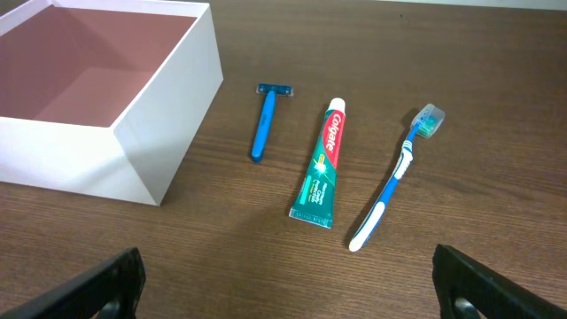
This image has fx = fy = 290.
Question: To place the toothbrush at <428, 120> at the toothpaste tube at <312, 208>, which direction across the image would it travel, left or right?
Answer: left

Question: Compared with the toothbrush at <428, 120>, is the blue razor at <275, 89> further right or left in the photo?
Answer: left

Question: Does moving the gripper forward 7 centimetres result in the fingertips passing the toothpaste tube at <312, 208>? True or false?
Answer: false

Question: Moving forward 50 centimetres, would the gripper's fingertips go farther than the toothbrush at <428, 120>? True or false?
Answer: true

